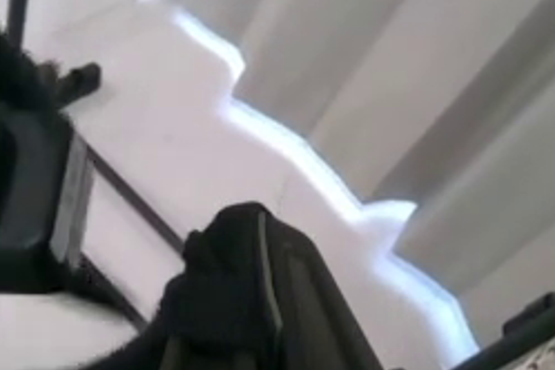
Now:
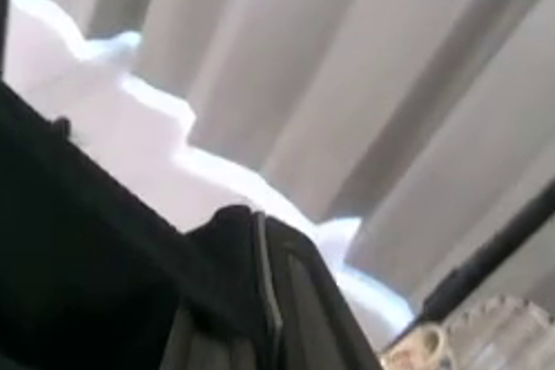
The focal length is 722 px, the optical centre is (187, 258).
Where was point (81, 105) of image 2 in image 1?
[123, 46]
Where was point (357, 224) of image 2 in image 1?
[412, 210]
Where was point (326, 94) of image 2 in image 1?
[394, 59]
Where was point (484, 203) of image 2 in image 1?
out of view
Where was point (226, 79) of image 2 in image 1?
[279, 32]
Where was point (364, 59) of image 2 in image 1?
[444, 21]
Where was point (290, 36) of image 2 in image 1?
out of view
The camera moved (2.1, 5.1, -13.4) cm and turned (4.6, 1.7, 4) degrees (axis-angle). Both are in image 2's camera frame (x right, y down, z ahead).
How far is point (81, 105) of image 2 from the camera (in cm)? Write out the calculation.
In image 1: (123, 46)
Lens distortion: small
With the camera's turn undone = (123, 46) rotated by (-4.6, -1.7, -4) degrees = (90, 113)
Parallax in x = 90 − 81 = 9 px, too small to triangulate
Estimated depth ≈ 147.0 cm
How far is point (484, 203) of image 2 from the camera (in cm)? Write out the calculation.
In image 1: out of view, so can't triangulate
Estimated depth ≈ 117.3 cm
